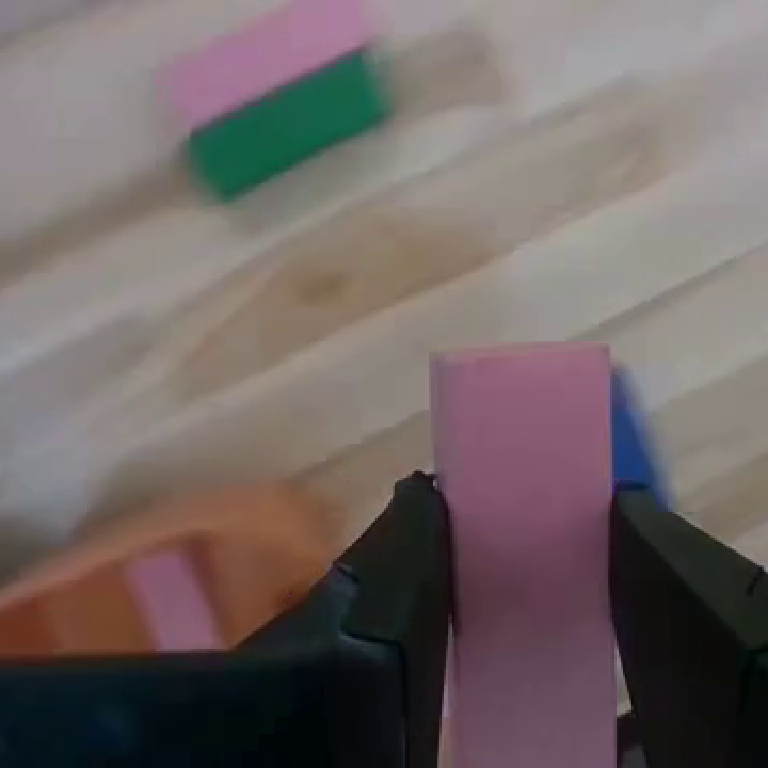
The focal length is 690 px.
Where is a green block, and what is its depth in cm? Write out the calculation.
Position in the image: (327, 107)
Edge pixels: (197, 172), (379, 81)
Size in pixels = √((379 - 197)² + (172 - 81)²) = 203 px
Real size ≈ 7.2 cm
Distance = focal length · real size / size in pixels = 690 · 7.2 / 203 = 24.5 cm
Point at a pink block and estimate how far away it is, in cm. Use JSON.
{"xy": [521, 395], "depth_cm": 9.6}
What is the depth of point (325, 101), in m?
0.243
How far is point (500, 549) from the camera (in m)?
0.097
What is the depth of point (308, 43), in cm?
23.9
